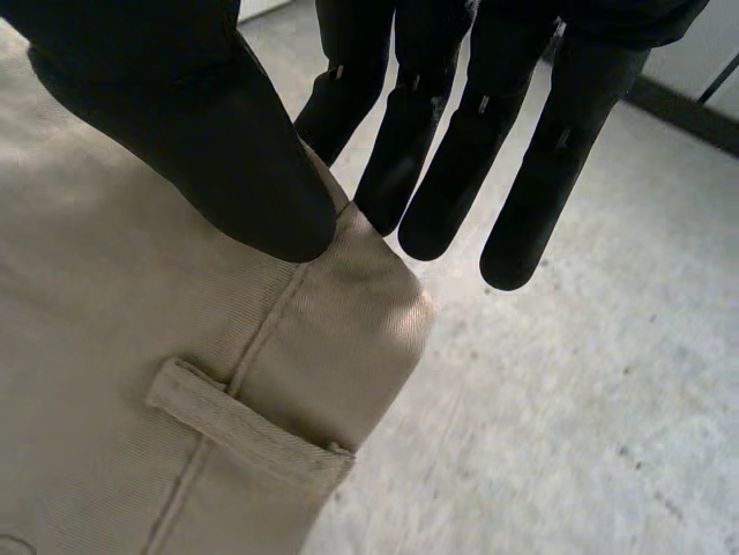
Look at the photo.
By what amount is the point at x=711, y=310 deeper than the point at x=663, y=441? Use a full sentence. Subtracting the depth of the point at x=663, y=441 from that of the point at x=711, y=310 gives 20 centimetres.
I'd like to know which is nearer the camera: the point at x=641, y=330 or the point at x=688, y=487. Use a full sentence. Out of the point at x=641, y=330 and the point at x=688, y=487, closest to the camera is the point at x=688, y=487.
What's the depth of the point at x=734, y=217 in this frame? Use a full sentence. The z-distance from the camera to the point at x=734, y=217 is 104 centimetres.
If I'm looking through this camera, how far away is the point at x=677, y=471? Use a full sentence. Looking through the camera, the point at x=677, y=471 is about 59 centimetres away.
